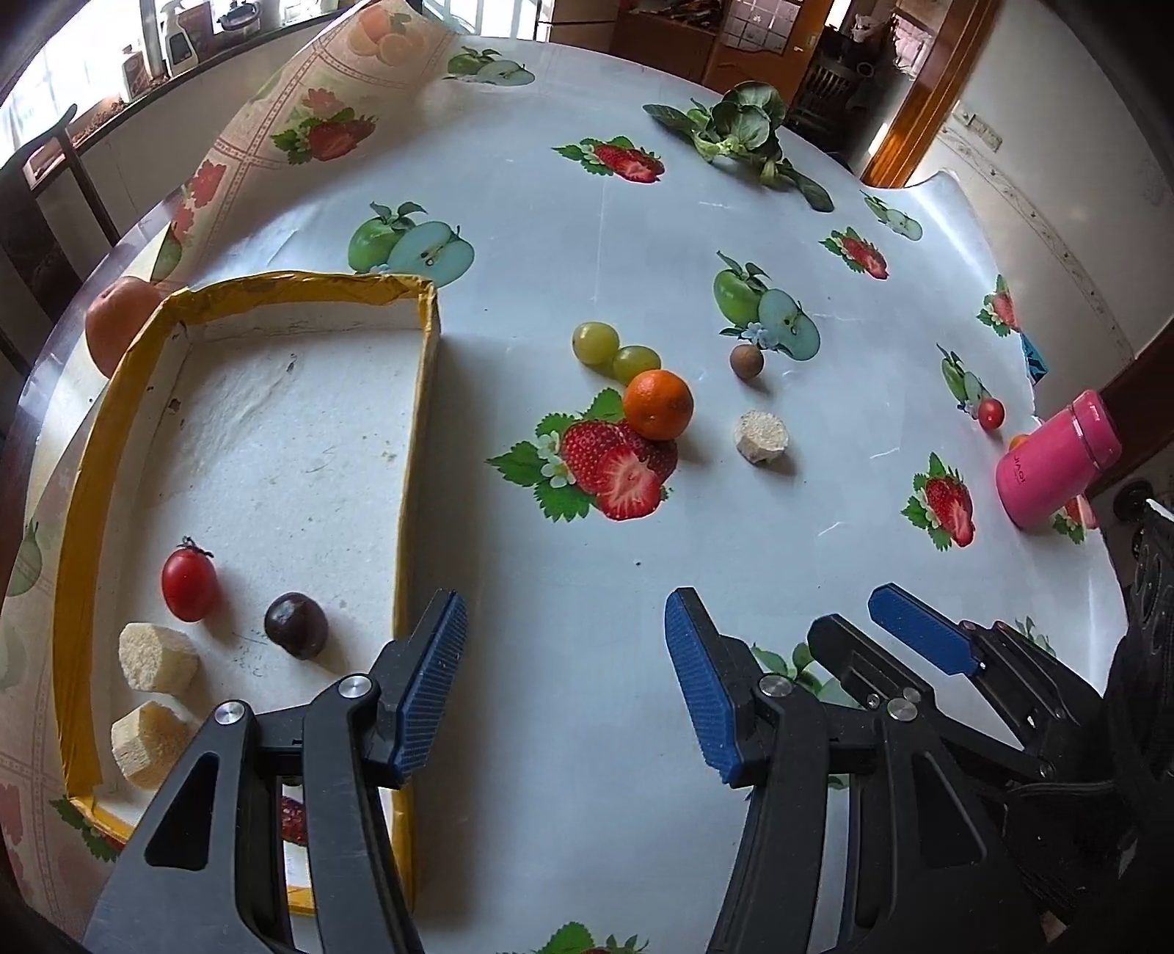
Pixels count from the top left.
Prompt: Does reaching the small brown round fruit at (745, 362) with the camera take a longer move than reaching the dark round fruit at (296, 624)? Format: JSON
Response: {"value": "yes"}

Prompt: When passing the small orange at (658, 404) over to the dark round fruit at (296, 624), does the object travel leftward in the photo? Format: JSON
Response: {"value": "yes"}

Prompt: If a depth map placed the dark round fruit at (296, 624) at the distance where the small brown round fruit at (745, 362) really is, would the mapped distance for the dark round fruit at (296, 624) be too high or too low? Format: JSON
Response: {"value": "too high"}

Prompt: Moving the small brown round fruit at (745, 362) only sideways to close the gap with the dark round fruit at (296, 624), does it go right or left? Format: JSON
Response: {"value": "left"}

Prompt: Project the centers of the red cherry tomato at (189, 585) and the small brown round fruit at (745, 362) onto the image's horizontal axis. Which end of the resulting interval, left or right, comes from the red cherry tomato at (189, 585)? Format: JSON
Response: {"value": "left"}

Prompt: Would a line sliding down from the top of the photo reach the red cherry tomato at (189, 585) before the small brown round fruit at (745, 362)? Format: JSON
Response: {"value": "no"}

